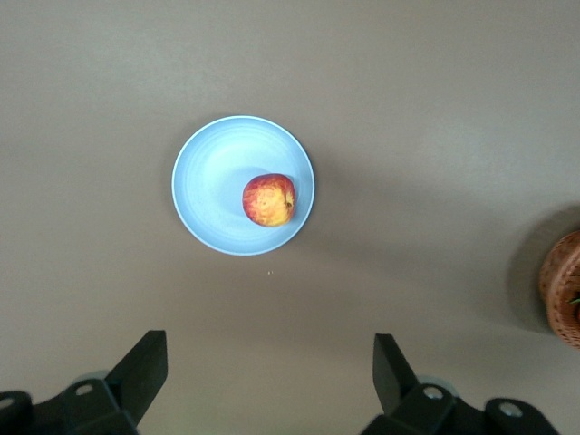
Determine if the end effector, advanced 200 millimetres along its pointing direction, would still be short of the blue plate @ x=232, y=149. Answer yes or no. yes
Is the blue plate on the left or right of the gripper as seen in the photo? left
What distance lies between the apple @ x=268, y=198 and the tips of the gripper? 303 millimetres
